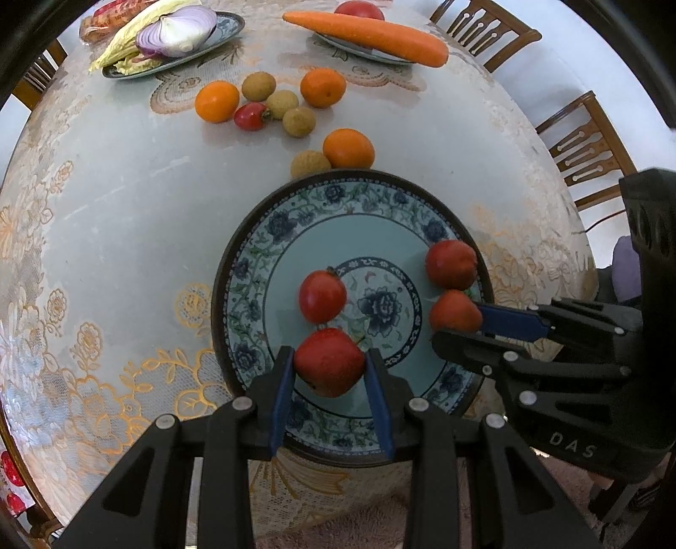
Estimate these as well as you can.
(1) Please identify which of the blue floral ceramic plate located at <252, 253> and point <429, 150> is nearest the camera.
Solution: The blue floral ceramic plate located at <252, 253>.
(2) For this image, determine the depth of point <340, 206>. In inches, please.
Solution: ~6.1 in.
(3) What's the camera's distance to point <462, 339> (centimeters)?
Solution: ~11.7 cm.
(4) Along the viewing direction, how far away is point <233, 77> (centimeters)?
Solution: ~16.9 cm.
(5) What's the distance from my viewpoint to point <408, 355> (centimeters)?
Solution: ~15.0 cm.
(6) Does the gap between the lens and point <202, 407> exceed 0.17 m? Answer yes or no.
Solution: No.
